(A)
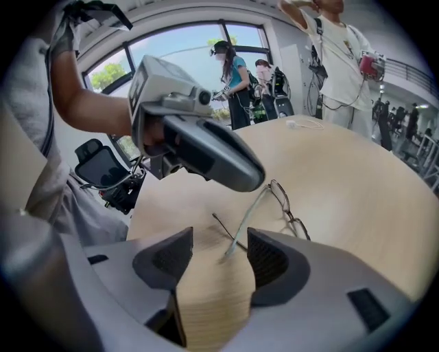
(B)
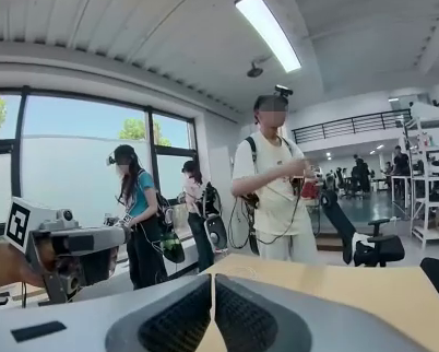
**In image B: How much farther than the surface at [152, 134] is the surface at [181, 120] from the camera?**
58.0cm

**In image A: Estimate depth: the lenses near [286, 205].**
15.8cm

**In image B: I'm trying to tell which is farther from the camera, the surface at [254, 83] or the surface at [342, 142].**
the surface at [342, 142]

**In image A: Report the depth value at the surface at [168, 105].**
11.0cm

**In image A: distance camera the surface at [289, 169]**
22.2cm

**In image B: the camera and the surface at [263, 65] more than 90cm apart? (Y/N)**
Y

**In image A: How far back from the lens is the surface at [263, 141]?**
35.2cm

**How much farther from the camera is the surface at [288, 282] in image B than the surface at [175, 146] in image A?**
47.0cm

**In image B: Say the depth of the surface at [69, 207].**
153.0cm

